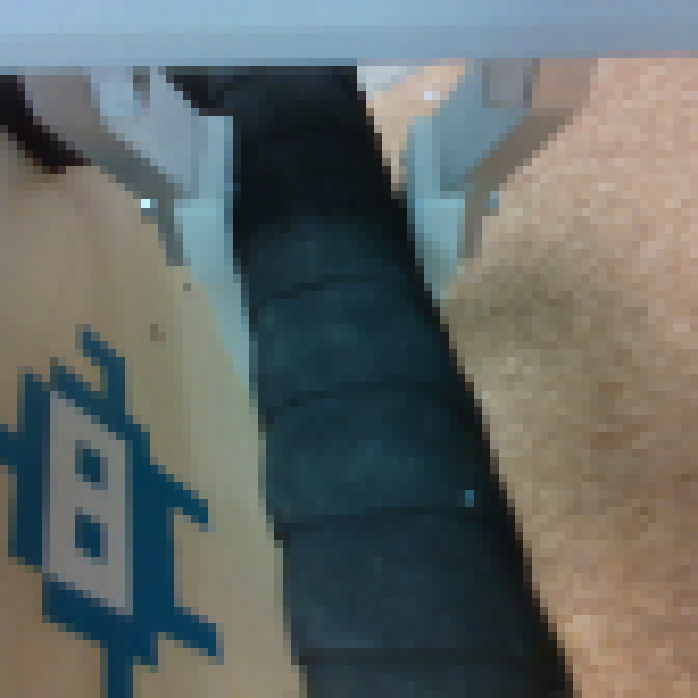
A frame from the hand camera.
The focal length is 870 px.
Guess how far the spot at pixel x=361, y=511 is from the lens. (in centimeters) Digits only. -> 9.7
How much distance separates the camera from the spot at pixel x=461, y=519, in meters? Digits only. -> 0.095
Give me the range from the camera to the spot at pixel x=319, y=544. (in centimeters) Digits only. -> 9.7
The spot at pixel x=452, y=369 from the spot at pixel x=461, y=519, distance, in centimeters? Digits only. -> 2.4
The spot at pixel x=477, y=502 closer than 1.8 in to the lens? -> No
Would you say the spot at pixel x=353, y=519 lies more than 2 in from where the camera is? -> Yes
